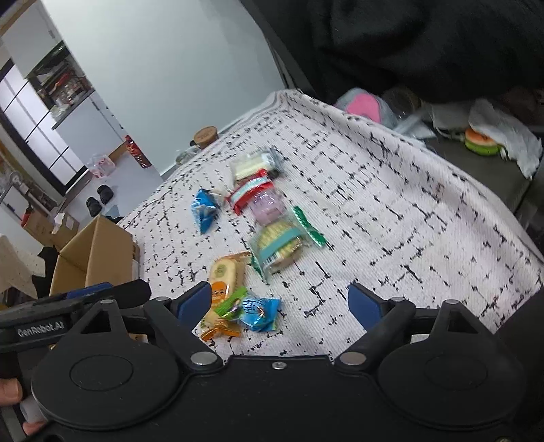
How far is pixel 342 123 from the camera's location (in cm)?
31.3

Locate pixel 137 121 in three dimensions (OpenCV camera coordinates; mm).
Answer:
(-767, -551, 1127)

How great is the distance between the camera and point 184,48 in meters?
1.001

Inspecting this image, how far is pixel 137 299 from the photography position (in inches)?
5.75

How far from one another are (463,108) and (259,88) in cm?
130.0

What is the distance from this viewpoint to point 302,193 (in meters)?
0.315

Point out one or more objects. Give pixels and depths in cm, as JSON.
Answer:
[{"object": "small blue candy packet", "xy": [260, 313], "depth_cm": 22.7}]

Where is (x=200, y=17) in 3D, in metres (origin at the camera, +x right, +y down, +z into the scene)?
(-0.407, -1.048, 0.920)

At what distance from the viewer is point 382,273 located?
21.3 cm

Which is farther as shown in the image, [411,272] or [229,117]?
[229,117]

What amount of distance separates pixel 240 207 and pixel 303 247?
0.388 ft

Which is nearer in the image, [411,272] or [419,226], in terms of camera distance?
[411,272]

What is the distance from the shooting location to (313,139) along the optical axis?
0.359 m

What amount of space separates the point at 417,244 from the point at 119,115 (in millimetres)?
1413

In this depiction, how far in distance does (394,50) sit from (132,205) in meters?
1.600

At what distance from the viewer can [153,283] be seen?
33.3cm

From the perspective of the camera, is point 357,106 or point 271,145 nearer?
point 357,106

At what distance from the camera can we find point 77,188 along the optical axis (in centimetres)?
223.5
